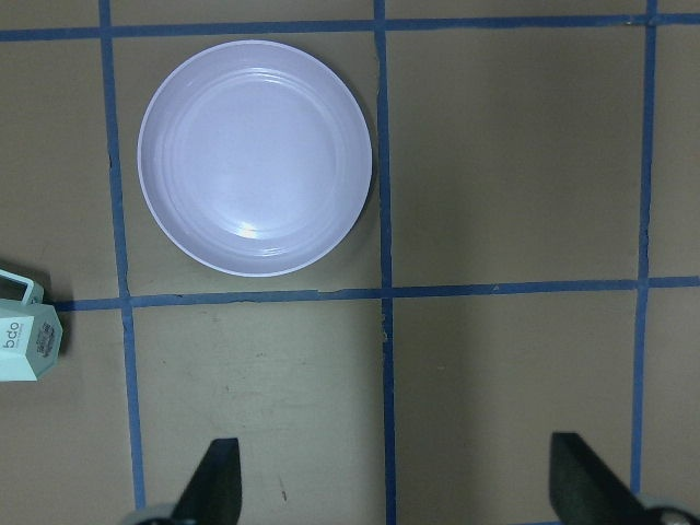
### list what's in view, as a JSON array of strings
["lavender plate", "mint green faceted object with a handle", "blue tape grid lines", "brown work surface", "black gripper fingers"]

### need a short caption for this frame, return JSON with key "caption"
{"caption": "Wrist camera view of a tabletop workspace marked with a tape grid"}

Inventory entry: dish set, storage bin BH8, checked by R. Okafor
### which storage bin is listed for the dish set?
The dish set is listed in storage bin BH8.

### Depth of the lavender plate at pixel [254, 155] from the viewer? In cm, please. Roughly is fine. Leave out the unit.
45

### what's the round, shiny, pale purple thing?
a plate

